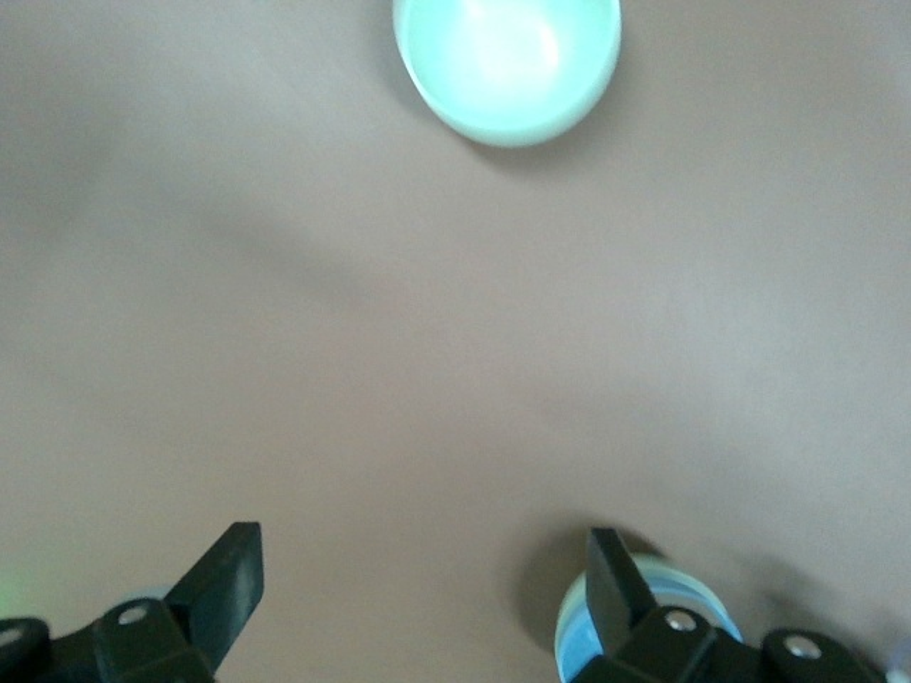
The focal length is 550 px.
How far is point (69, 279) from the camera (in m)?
0.43
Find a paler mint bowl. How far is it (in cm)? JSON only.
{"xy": [506, 64], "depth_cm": 37.4}
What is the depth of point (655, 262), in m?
0.41
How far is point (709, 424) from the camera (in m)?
0.43
